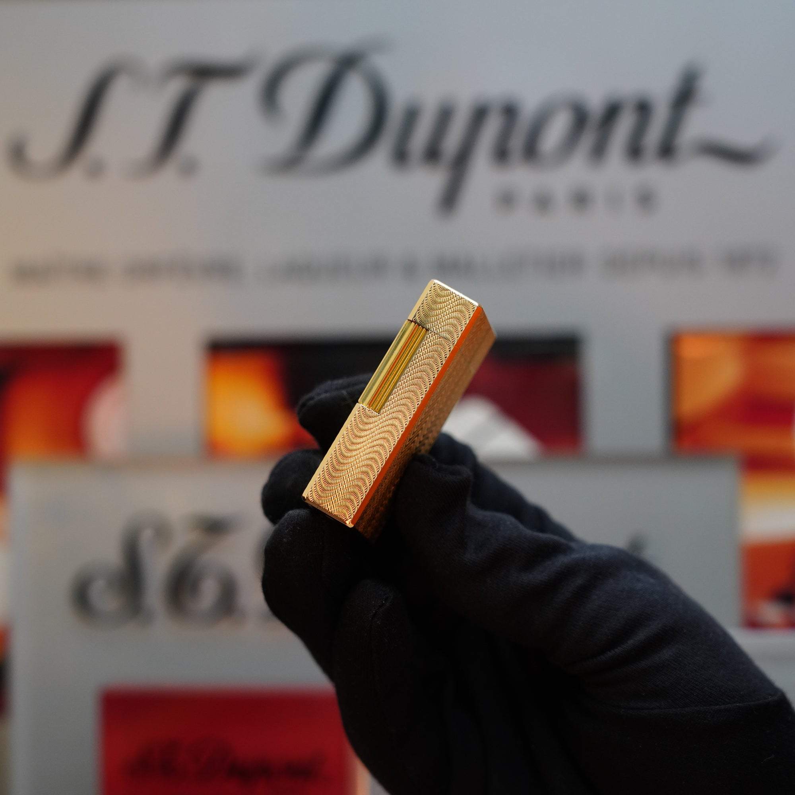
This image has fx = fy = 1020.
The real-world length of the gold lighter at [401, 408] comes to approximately 0.06 m.
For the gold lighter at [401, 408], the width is 0.02 m.
